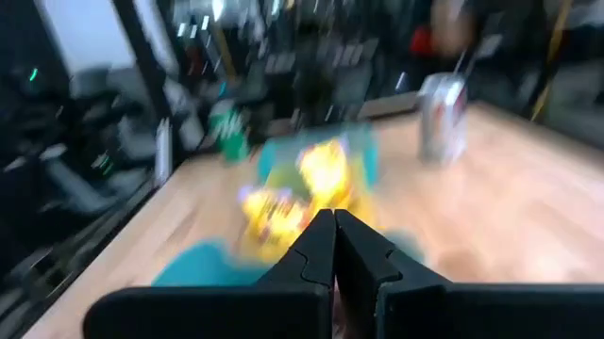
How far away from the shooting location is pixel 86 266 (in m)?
0.431

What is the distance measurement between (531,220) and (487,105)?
0.455m

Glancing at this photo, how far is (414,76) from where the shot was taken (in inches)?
136.75

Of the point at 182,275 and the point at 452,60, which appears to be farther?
the point at 452,60

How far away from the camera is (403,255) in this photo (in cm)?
7.0

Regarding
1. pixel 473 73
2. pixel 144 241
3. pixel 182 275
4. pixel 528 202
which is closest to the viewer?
pixel 182 275

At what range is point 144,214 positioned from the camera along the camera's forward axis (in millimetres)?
545

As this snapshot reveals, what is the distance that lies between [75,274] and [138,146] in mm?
538

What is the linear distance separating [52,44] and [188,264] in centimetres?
255.6

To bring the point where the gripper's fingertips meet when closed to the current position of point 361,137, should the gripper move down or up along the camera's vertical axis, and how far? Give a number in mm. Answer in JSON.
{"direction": "up", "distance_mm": 76}

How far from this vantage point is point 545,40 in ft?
7.566

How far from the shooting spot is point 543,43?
7.881 feet

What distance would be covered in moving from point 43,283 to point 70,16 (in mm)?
3423

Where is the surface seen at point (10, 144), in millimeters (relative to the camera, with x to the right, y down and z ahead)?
(-671, -57, 682)

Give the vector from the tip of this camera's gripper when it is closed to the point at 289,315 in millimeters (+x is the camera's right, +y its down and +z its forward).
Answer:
(-13, -2, -74)

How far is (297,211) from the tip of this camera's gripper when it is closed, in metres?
0.238

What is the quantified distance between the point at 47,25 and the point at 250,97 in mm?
1859

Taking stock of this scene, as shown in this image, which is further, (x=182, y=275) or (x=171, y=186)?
(x=171, y=186)

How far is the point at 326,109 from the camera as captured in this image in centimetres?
73.0

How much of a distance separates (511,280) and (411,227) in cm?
11.6

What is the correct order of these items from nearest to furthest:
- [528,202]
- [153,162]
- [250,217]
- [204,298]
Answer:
[204,298], [250,217], [528,202], [153,162]

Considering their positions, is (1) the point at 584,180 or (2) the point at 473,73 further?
(2) the point at 473,73

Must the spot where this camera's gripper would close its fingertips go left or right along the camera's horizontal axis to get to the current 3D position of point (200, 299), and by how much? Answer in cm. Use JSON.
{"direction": "left", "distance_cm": 2.3}

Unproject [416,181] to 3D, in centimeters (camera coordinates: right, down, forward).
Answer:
(16.6, 1.8, 46.4)

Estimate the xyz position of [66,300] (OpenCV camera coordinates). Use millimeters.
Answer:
(-295, 161, 369)

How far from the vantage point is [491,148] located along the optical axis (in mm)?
511

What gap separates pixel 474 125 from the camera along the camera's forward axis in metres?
0.612
